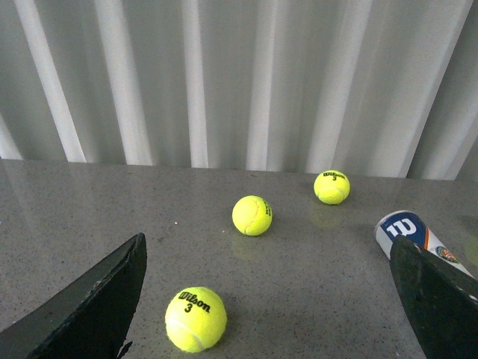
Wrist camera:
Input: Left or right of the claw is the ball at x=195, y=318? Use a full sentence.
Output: With respect to the fingers, the ball at x=195, y=318 is located on the left.
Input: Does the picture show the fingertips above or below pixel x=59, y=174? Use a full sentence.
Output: The fingertips appear below pixel x=59, y=174 in the picture.
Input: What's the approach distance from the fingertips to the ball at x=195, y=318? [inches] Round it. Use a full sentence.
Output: Ignoring sideways offset, the ball at x=195, y=318 is ahead of the fingertips along the gripper's axis by 5 in.
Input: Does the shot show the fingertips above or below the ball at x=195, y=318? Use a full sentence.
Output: In the shot, the fingertips are above the ball at x=195, y=318.
